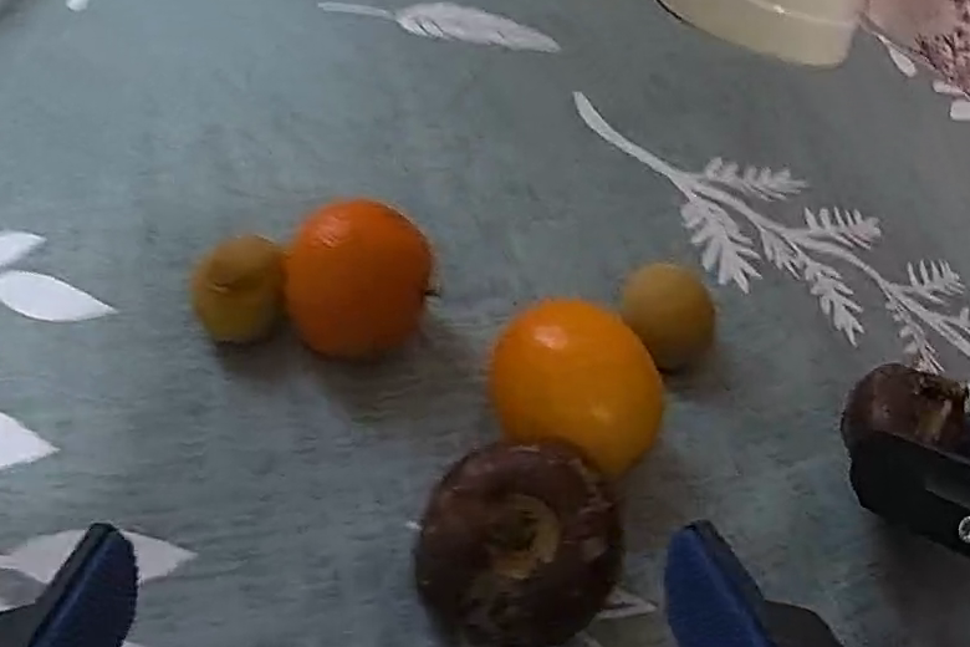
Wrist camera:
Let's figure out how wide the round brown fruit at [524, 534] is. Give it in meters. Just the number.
0.039

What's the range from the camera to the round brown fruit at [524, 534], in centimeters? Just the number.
13.7

